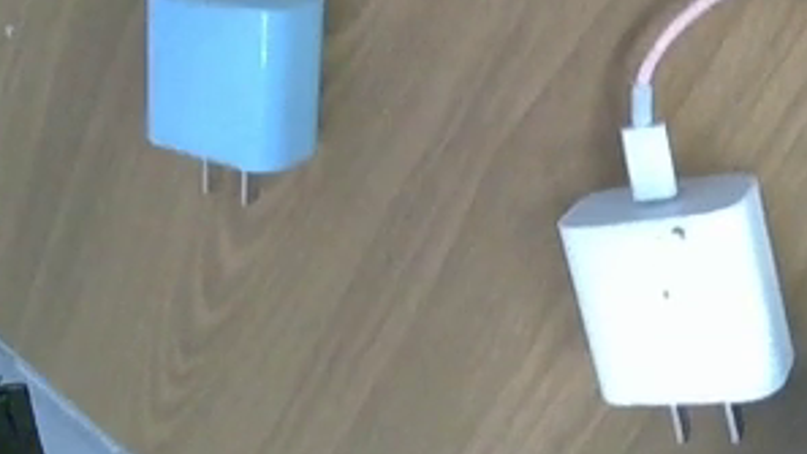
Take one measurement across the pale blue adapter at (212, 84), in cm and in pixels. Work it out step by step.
Real size ≈ 4.2 cm
Edge pixels: (148, 83), (319, 87)
Size in the image = √((319 − 148)² + (87 − 83)²) = 171 px
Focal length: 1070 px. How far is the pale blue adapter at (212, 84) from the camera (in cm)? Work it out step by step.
Depth = focal length × real size ÷ size in the image = 1070 × 4.2 ÷ 171 = 26.3 cm
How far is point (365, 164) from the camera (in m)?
0.281
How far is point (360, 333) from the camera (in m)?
0.293
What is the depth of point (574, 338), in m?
0.266
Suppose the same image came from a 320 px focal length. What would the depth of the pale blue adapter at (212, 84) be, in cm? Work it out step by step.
Depth = focal length × real size ÷ size in the image = 320 × 4.2 ÷ 171 = 7.9 cm
